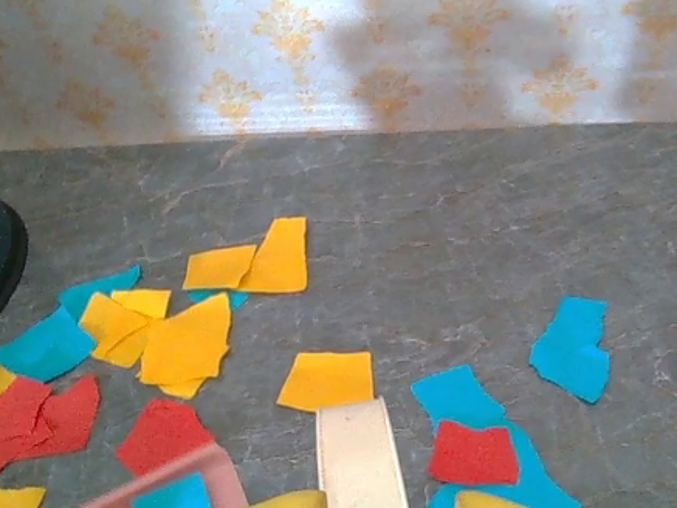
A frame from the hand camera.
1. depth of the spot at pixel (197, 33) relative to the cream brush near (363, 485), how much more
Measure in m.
0.36
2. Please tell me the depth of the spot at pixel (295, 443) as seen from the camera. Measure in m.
0.36
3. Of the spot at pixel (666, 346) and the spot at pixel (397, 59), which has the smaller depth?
spot at pixel (666, 346)
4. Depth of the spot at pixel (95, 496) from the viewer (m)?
0.37
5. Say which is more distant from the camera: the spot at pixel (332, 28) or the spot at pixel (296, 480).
spot at pixel (332, 28)
